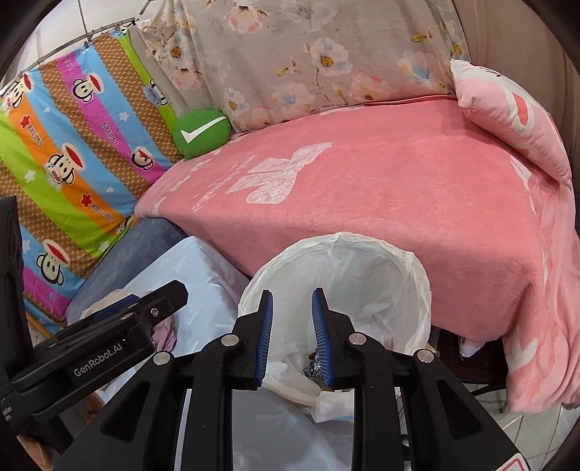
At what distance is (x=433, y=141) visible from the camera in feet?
1.25

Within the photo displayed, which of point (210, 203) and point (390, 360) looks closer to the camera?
point (390, 360)

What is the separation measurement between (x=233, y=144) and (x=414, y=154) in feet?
2.77

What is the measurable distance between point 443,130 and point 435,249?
1.197 feet

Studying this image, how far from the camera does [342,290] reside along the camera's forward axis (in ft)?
1.34

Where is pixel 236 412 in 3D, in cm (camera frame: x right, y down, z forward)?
(-6.7, 20.3, 20.8)

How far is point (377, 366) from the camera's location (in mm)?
64

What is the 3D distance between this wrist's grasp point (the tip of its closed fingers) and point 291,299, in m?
0.27

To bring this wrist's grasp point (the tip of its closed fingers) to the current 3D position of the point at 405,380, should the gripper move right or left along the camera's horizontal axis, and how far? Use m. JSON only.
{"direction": "right", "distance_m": 0.041}

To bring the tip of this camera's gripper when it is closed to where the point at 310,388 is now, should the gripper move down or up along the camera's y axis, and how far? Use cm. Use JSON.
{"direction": "down", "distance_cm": 12.5}

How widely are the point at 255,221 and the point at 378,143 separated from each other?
0.34 meters

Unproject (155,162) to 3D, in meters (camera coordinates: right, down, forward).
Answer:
(-0.764, -0.456, 1.032)

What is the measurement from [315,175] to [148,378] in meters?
0.46

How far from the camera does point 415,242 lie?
0.870 feet

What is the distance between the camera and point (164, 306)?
117 mm

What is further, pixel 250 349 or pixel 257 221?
pixel 257 221

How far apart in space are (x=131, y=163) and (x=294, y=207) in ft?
3.43

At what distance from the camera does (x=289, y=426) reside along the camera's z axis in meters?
0.18

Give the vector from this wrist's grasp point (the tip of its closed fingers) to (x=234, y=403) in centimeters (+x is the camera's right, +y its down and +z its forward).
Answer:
(-7.1, 15.8, 8.8)

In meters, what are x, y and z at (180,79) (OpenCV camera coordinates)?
(-0.625, -0.925, 0.891)

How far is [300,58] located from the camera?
2.180ft

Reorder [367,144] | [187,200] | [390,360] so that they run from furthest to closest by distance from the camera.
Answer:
[187,200] > [367,144] > [390,360]

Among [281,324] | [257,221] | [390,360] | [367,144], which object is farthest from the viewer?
[367,144]

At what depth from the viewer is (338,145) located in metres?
0.52

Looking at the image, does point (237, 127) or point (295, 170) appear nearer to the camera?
point (295, 170)

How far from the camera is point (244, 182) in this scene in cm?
56.4

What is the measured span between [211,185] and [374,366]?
70.5 centimetres
